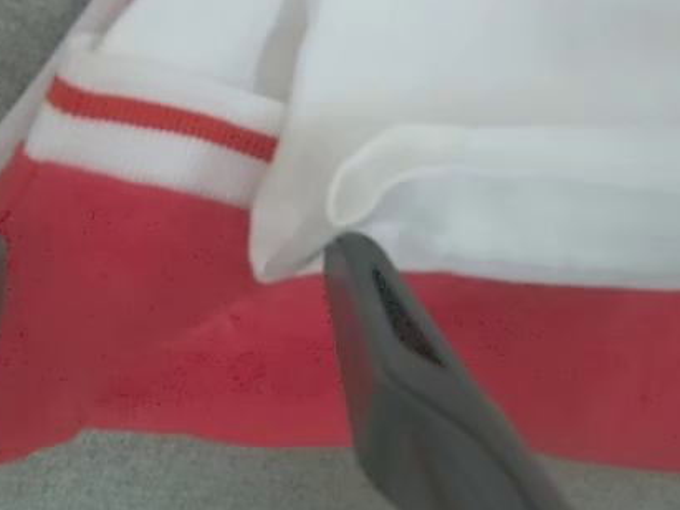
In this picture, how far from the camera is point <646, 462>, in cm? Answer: Depth: 24.0 cm.
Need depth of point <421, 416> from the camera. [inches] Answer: Close to 3.2 in.
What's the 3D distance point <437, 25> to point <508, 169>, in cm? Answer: That's roughly 2.7 cm.
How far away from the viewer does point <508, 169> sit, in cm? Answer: Approximately 13.7 cm.
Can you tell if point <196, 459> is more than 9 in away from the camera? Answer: no
